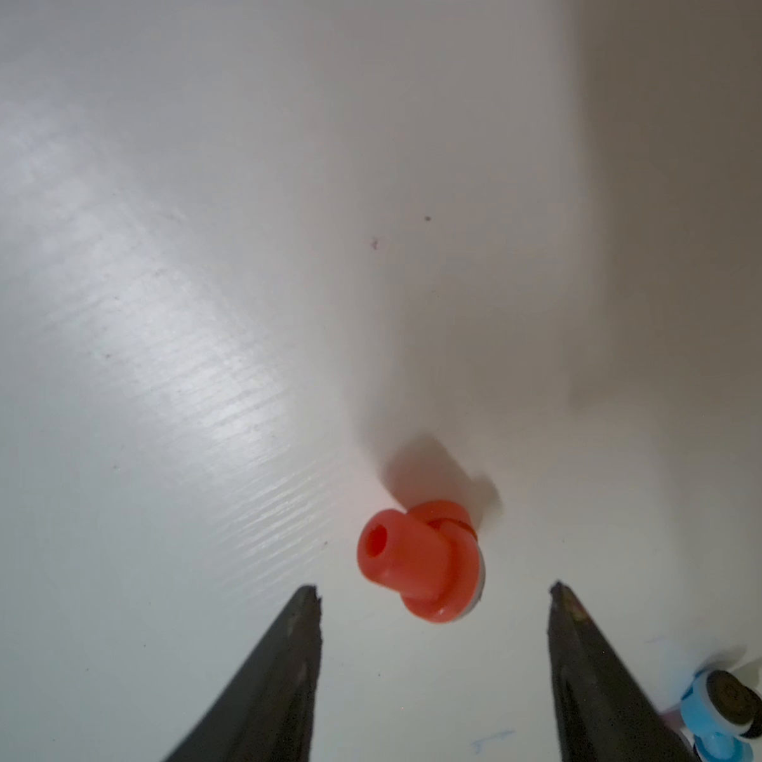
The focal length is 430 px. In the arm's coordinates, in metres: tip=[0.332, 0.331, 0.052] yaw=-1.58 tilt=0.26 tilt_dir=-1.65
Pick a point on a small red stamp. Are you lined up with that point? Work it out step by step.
Small red stamp: at (418, 560)
Where the gripper would land: (418, 540)
Error right in the picture: about 0.000 m
Error up in the picture: about -0.004 m
Picture right, in the arm's axes = (cos(yaw), sin(yaw)) = (cos(-1.58), sin(-1.58)) = (-0.009, -1.000)
Picture up, in the arm's axes = (-sin(yaw), cos(yaw)) = (1.000, -0.009)
Move = error right * picture right + error up * picture up = 0.000 * (-0.009, -1.000) + (-0.004) * (1.000, -0.009) = (-0.004, 0.000) m
Goal = tip + move = (0.332, 0.331) + (-0.004, 0.000) = (0.328, 0.331) m
Distance to move = sqrt((-0.004)^2 + 0.000^2) = 0.004 m
Lined up (within 0.02 m)? 0.004 < 0.02, so yes
